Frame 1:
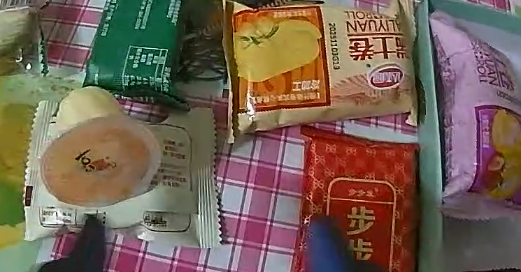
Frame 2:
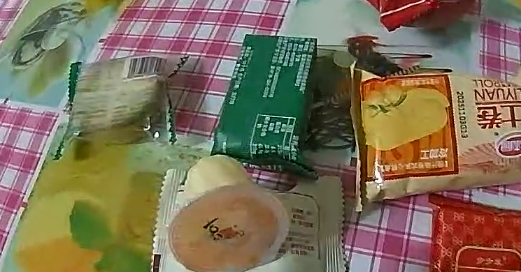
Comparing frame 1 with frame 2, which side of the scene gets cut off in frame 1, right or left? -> left
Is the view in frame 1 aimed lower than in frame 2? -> yes
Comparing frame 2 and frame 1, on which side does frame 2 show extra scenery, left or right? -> left
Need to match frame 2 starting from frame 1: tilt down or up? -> up
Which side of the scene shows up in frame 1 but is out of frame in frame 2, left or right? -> right
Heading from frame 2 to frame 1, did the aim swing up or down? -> down
